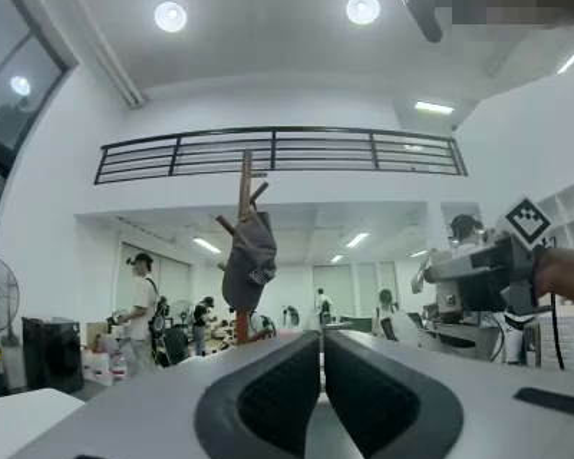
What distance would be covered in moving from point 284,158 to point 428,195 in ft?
6.727

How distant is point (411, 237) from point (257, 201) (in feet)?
11.274

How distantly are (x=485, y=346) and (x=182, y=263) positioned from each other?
267.94 inches

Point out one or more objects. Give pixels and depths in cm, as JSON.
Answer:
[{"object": "coat rack", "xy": [247, 185], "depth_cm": 65.6}, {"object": "grey cap", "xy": [247, 264], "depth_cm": 52.3}]

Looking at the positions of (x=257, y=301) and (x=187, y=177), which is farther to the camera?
(x=187, y=177)

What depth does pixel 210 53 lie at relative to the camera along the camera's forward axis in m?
3.011

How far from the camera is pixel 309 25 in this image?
8.578 feet

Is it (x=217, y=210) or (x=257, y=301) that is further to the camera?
(x=217, y=210)

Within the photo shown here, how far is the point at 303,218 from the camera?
3216 millimetres

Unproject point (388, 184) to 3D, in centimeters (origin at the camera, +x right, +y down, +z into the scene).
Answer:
(131.6, -60.1, 260.3)

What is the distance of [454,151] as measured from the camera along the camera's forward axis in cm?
285.1

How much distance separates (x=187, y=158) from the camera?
3.053m

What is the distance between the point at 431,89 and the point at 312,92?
240.3cm

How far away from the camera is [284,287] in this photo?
600.8 centimetres

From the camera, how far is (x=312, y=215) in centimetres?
311.4

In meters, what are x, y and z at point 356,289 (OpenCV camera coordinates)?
(1.925, 1.698, 5.756)

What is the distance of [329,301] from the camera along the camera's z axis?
18.667 feet

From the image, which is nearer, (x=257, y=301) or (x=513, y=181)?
(x=257, y=301)
